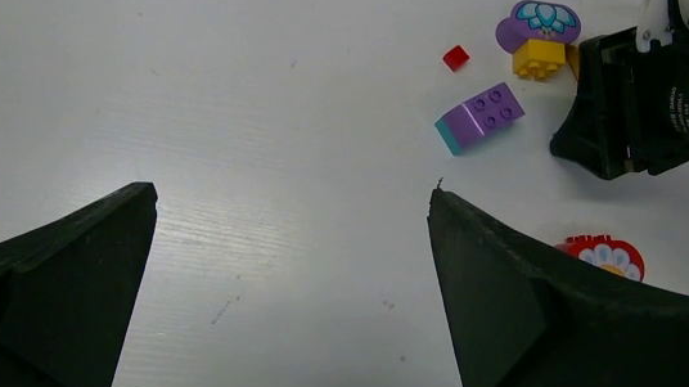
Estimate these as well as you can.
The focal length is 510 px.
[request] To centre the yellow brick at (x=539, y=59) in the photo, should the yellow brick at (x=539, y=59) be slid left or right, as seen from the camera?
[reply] left
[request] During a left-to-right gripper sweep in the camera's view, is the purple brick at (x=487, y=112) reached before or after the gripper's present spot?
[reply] after
